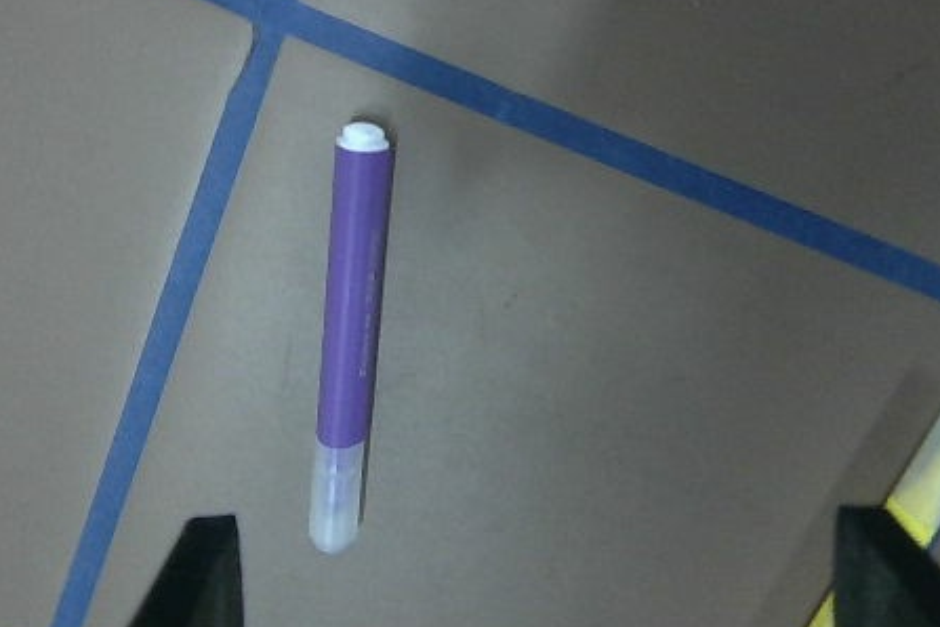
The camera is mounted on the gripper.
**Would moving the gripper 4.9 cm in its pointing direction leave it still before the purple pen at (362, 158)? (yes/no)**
Yes

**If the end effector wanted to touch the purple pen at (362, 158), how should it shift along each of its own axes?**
Left 4.0 cm, then up 5.1 cm, then forward 12.1 cm

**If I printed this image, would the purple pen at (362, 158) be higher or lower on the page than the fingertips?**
Higher

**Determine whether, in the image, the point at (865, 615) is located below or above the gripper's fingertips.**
Below

